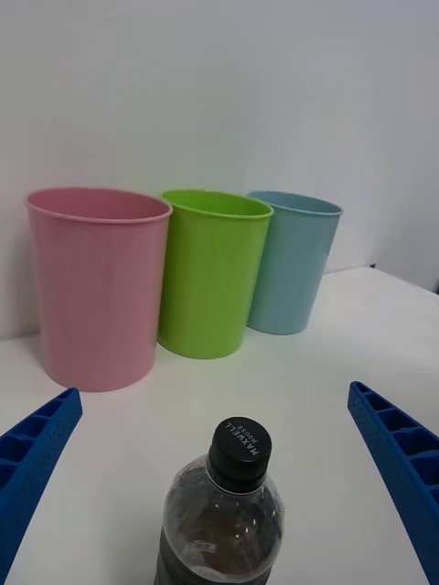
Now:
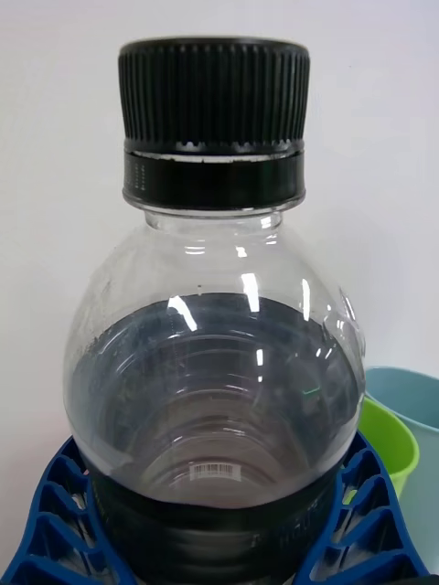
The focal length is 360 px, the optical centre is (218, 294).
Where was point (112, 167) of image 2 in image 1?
out of view
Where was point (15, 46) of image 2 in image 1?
out of view
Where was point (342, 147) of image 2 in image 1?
out of view
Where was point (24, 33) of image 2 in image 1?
out of view
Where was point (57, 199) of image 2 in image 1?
out of view
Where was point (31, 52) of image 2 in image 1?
out of view
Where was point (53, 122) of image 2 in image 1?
out of view
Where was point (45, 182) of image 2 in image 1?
out of view
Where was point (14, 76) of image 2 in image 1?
out of view
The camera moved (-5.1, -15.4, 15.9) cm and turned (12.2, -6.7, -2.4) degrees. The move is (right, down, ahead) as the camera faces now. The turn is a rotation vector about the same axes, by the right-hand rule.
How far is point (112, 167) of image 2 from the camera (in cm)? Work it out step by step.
Match in image 1: out of view, so can't triangulate
Depth ≈ 29.7 cm
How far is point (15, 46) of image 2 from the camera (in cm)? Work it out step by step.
Match in image 1: out of view, so can't triangulate
Depth ≈ 24.7 cm
